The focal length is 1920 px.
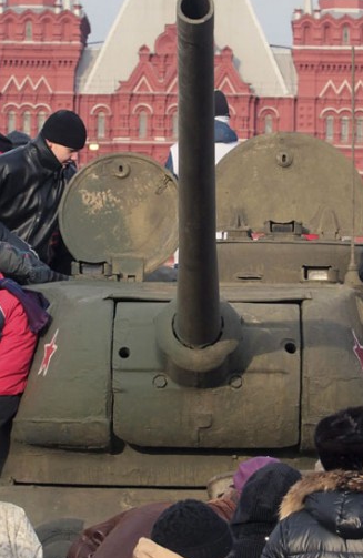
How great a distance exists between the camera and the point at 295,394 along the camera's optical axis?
25.4 feet

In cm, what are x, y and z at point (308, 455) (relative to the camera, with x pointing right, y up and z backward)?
(52, -73, -798)

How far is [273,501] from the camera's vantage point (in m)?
6.47

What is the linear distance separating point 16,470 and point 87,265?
4.78 feet

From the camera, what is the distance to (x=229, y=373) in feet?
25.2

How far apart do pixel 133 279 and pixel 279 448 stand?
141cm

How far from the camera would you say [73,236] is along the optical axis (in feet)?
30.0

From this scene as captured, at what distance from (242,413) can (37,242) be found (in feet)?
7.46

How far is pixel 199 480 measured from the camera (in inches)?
310

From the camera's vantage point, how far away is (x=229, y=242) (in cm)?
894

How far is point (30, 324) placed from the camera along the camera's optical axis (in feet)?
26.6

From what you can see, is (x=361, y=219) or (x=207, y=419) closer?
(x=207, y=419)

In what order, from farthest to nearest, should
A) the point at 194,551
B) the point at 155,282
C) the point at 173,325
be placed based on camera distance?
the point at 155,282, the point at 173,325, the point at 194,551

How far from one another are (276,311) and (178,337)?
726 mm

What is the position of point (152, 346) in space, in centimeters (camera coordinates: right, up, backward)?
(-12, -27, -780)

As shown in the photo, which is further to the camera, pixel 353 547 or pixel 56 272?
pixel 56 272

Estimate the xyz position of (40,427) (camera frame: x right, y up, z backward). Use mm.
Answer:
(-571, -603, -7808)

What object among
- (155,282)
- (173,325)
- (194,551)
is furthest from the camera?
(155,282)

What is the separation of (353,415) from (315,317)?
2034mm

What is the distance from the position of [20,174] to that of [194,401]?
2.32 metres

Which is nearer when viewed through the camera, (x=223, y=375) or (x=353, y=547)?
(x=353, y=547)

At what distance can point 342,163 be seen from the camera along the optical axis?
935 centimetres

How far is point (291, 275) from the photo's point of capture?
886 centimetres
